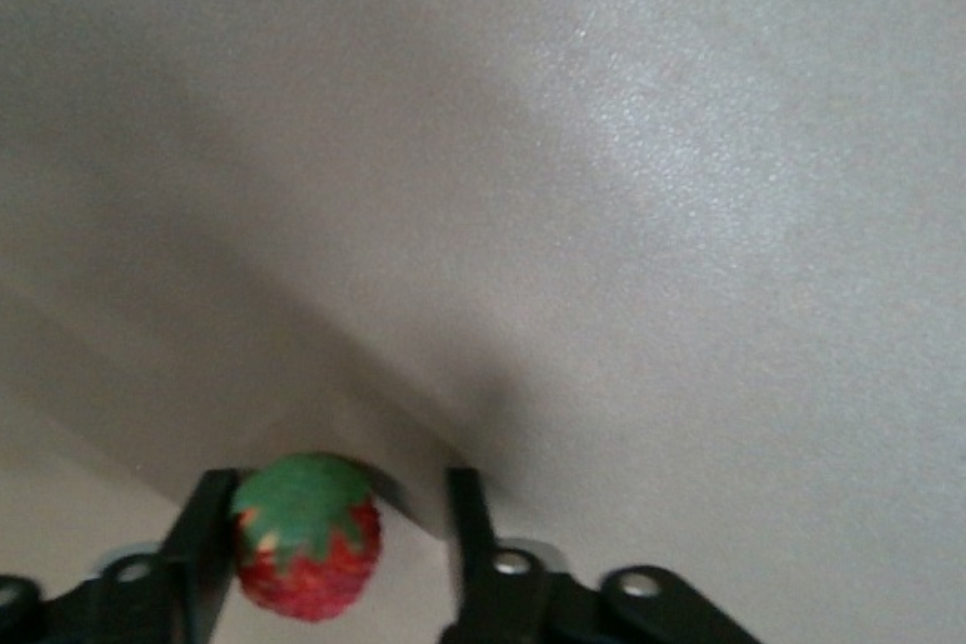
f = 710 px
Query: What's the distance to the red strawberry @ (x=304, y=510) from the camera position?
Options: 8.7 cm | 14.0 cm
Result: 14.0 cm
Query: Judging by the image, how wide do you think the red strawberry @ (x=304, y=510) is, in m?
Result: 0.029 m
